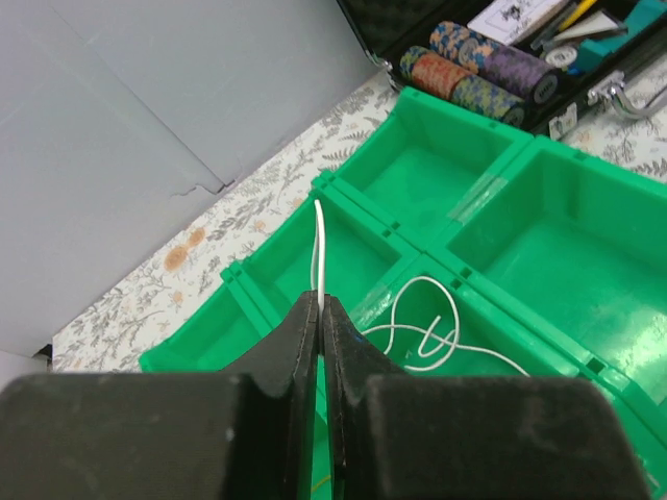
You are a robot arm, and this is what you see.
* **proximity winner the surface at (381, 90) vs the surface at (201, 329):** surface at (201, 329)
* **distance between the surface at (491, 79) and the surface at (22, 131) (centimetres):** 49.4
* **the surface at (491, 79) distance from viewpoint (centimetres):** 40.6
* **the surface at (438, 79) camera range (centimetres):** 42.5
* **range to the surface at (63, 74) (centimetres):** 41.8
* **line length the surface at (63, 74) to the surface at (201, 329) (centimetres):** 30.1
